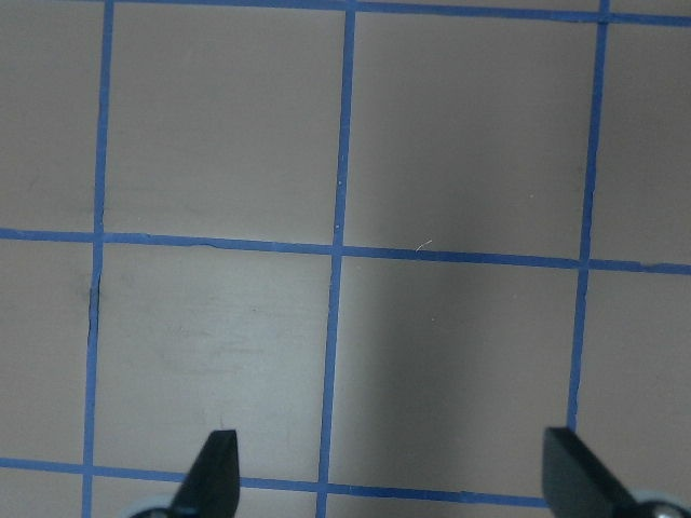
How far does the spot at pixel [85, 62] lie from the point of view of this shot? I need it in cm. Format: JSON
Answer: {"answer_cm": 49.8}
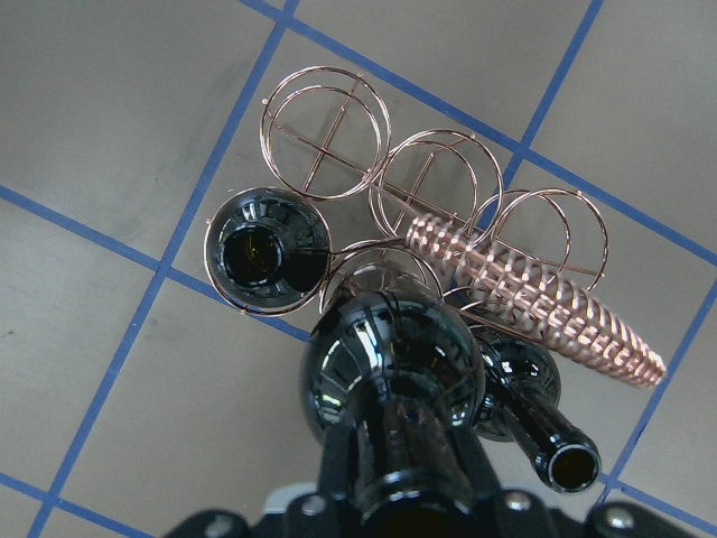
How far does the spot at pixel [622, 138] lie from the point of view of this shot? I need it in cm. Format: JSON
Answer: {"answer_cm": 47.2}
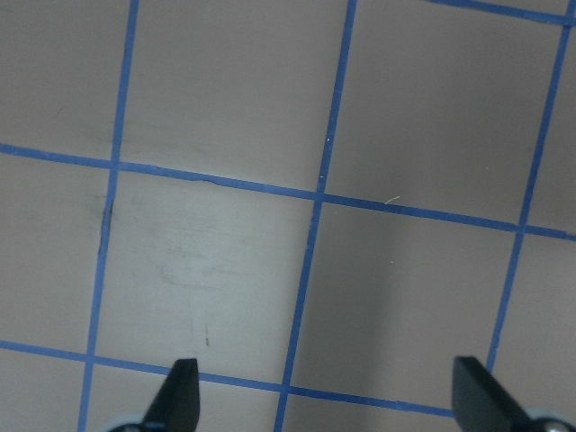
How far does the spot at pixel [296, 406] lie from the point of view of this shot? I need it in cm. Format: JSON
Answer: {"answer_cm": 51.3}
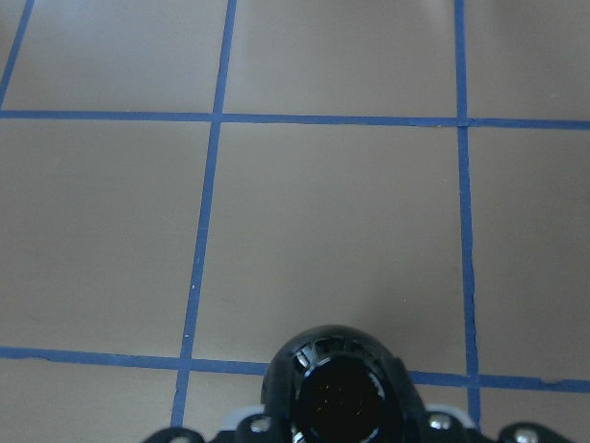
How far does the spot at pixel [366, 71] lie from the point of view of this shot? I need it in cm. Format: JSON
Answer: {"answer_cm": 45.7}
